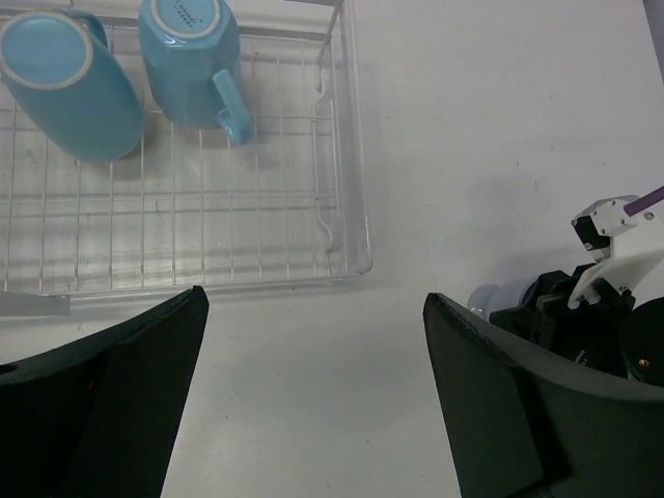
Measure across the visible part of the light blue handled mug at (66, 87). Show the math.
True span ≈ 7.2 cm
Opposite edges: (23, 109), (116, 63)
Apparent span = √((116 - 23)² + (109 - 63)²) = 104 px
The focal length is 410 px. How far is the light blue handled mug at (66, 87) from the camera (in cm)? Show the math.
Distance = focal length × true span / apparent span = 410 × 7.2 / 104 = 28.4 cm
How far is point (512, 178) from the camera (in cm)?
51.8
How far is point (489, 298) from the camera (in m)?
0.48
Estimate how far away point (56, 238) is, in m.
0.39
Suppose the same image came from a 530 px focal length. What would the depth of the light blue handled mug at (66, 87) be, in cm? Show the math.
Distance = focal length × true span / apparent span = 530 × 7.2 / 104 = 36.7 cm
